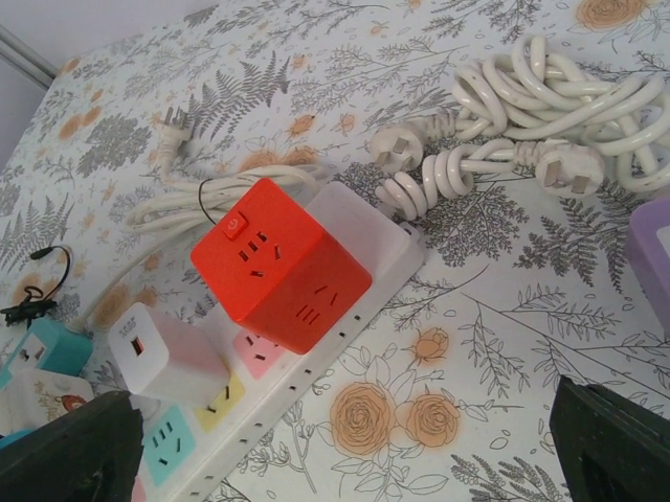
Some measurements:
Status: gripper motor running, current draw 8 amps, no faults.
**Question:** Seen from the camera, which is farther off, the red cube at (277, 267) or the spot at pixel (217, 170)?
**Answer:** The spot at pixel (217, 170).

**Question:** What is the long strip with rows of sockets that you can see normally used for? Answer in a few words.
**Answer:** Powering several electrical devices

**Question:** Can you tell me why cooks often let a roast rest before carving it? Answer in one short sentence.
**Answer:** Resting helps the meat keep its juices when it is sliced.

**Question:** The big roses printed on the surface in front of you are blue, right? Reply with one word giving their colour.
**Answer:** Orange

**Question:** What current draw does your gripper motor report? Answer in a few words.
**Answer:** 8 amps

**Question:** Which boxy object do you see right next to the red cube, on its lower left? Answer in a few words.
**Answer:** A white cube-shaped adapter

